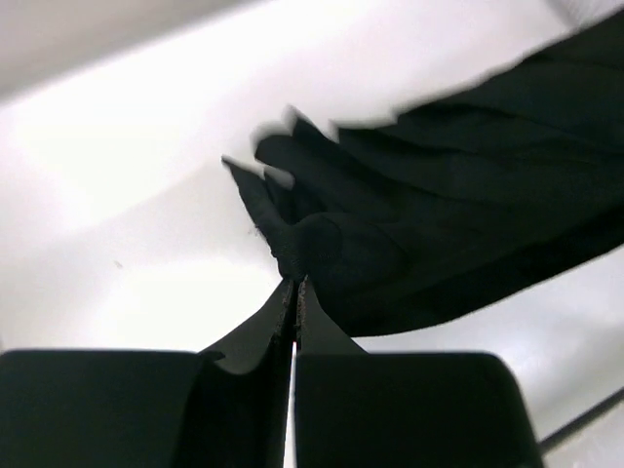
Looking at this photo, what's the depth of the point at (x=90, y=331) in centimetres?
Answer:
44.9 centimeters
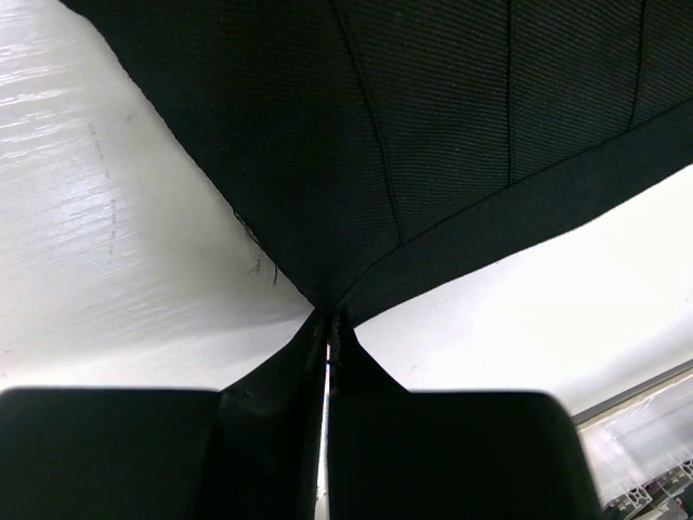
Looking at this photo, what's the depth of the point at (x=174, y=303) in centimetres?
Answer:
12.9 centimeters
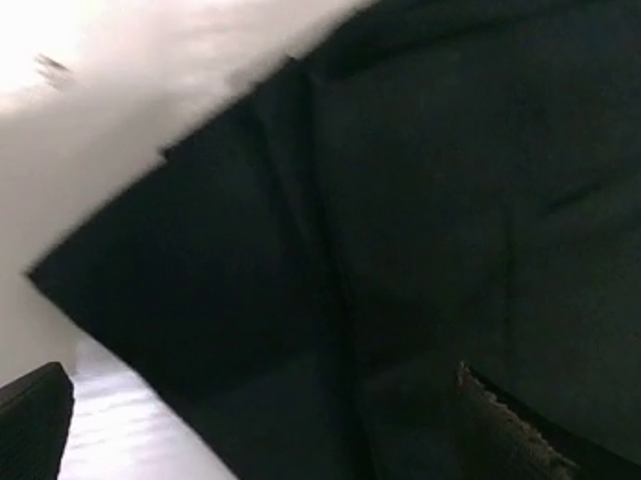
Looking at this photo, what's the depth of the point at (x=259, y=329) in centimetres?
Answer:
15.7 centimeters
